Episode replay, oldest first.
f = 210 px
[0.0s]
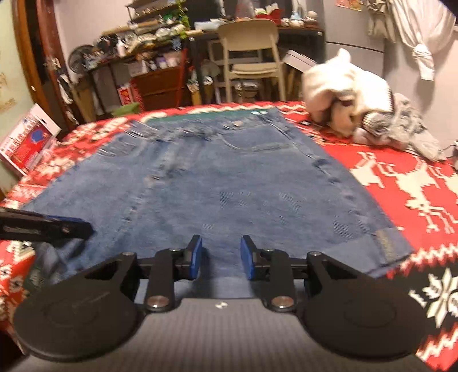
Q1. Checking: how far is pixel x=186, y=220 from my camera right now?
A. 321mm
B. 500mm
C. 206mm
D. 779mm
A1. C. 206mm

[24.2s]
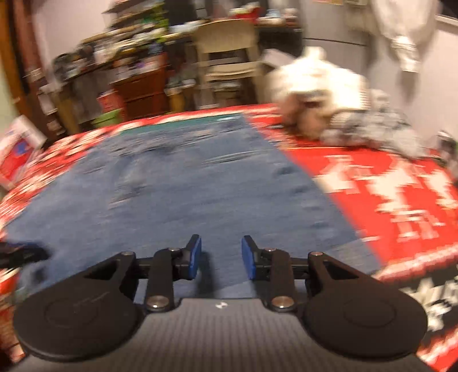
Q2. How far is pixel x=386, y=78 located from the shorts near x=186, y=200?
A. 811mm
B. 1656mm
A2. B. 1656mm

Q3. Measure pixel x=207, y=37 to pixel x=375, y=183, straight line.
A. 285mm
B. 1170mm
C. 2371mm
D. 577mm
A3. B. 1170mm

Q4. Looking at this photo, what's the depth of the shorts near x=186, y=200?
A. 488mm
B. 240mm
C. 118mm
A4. B. 240mm

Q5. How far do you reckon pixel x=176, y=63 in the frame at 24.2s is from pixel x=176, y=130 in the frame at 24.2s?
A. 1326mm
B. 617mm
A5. A. 1326mm

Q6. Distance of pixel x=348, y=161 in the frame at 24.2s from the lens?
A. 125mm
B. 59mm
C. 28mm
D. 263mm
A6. D. 263mm

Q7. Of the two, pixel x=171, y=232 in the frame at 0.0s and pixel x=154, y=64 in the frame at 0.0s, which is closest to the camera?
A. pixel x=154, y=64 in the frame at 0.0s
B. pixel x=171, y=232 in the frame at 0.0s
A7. B. pixel x=171, y=232 in the frame at 0.0s

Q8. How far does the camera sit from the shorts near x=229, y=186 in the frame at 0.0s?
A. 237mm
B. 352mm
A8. A. 237mm

